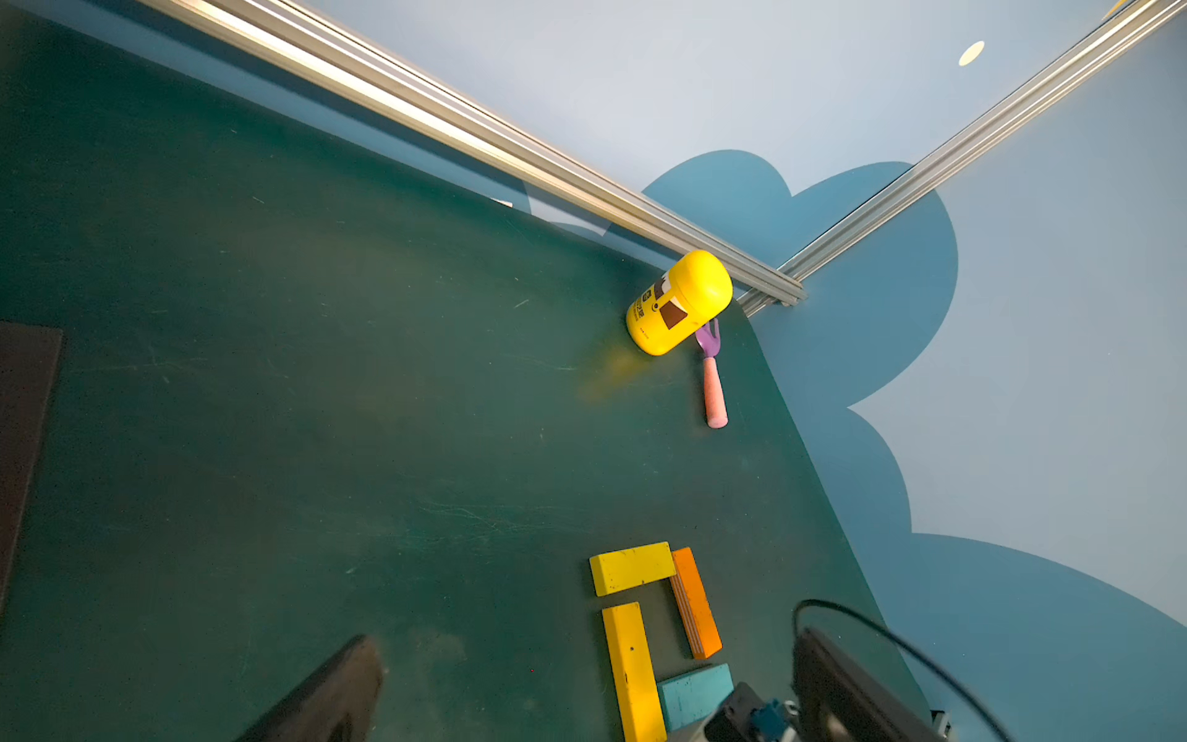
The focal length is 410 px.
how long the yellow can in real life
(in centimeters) 12
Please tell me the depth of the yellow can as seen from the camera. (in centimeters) 44
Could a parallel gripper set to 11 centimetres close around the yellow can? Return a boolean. True
